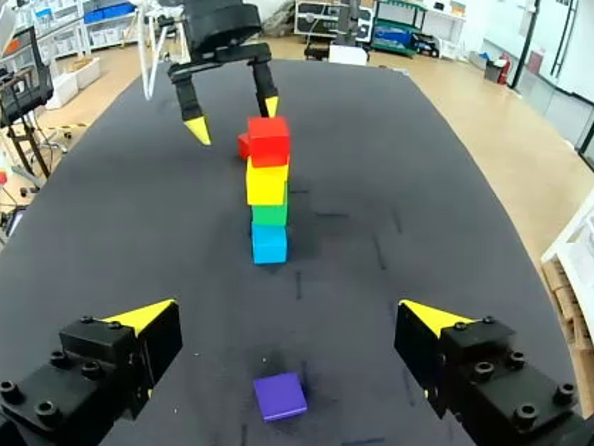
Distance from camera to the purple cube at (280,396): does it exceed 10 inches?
nope
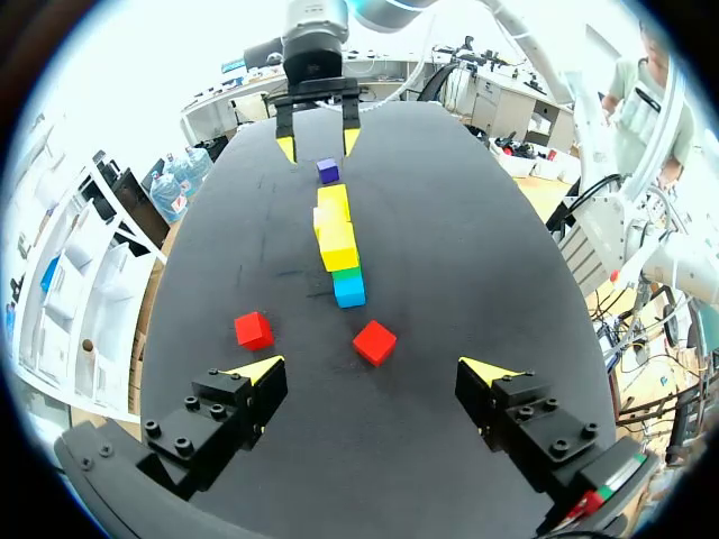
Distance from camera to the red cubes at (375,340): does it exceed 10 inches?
nope
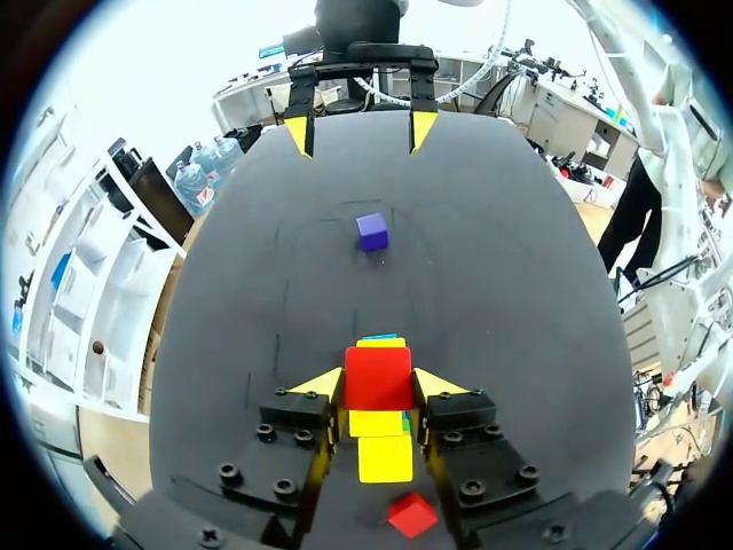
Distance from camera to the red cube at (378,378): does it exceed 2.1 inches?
yep
